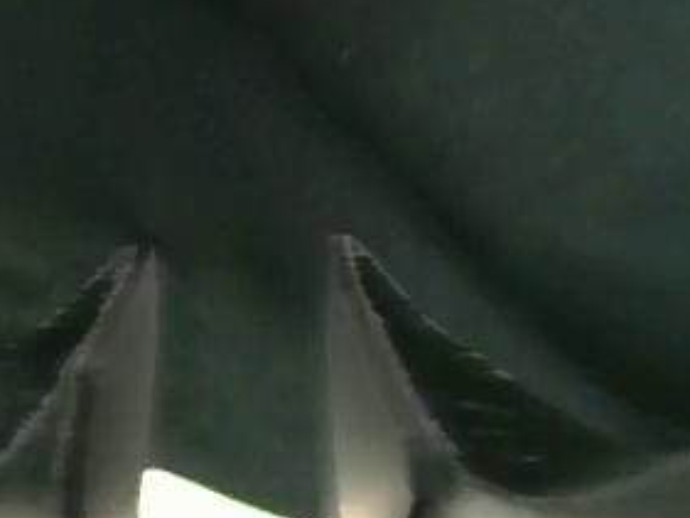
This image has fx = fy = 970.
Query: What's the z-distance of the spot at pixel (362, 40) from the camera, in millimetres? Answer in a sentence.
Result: The camera sees the spot at pixel (362, 40) at a depth of 211 millimetres.
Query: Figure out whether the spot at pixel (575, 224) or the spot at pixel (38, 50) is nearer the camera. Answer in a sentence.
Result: Between the spot at pixel (575, 224) and the spot at pixel (38, 50), the nearer to the camera turns out to be the spot at pixel (38, 50).
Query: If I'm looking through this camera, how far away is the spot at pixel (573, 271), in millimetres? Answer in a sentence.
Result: The spot at pixel (573, 271) is at a depth of 299 millimetres.
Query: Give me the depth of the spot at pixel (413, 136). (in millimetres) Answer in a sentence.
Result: The camera's distance to the spot at pixel (413, 136) comes out to 235 millimetres.
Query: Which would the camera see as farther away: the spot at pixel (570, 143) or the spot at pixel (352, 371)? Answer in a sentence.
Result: Comparing the spot at pixel (352, 371) and the spot at pixel (570, 143), the more distant object is the spot at pixel (570, 143).
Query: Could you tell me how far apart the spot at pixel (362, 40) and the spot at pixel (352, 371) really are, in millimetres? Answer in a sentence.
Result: The real-world distance between the spot at pixel (362, 40) and the spot at pixel (352, 371) is approximately 105 millimetres.
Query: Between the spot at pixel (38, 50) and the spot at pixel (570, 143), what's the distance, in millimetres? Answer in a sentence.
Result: The distance of the spot at pixel (38, 50) from the spot at pixel (570, 143) is about 147 millimetres.
